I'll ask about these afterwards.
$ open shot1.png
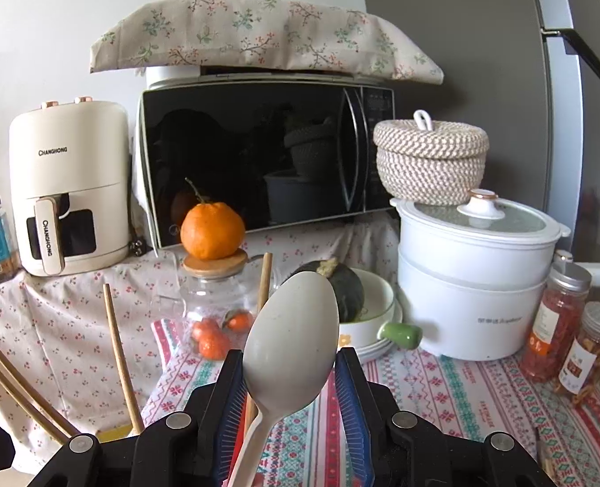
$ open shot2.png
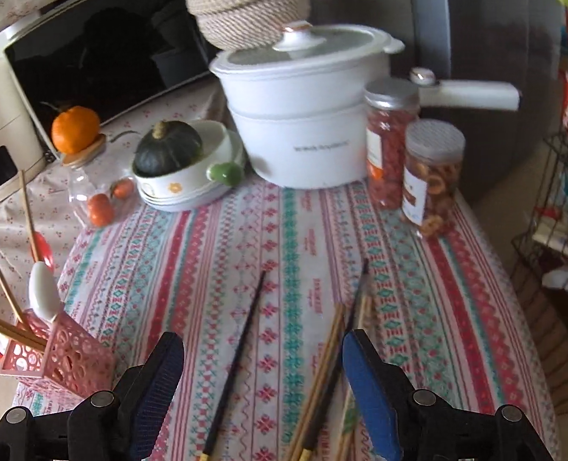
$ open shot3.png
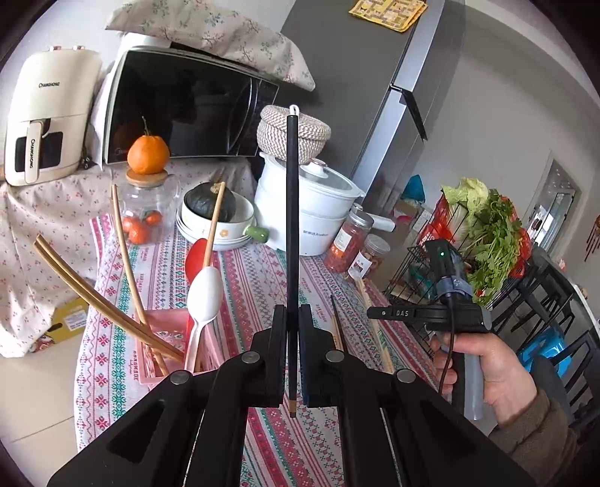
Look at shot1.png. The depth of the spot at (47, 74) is 525 mm.
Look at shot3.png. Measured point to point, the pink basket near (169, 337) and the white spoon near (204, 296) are 92 mm apart.
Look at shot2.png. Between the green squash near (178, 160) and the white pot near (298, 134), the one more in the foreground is the white pot.
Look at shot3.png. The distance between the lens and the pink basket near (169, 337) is 226 mm.
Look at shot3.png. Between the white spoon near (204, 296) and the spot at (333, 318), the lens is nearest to the white spoon near (204, 296).
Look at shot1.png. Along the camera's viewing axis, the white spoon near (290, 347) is 107 mm out.
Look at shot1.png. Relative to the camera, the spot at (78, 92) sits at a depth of 583 mm.
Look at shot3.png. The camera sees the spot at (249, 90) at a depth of 503 mm.
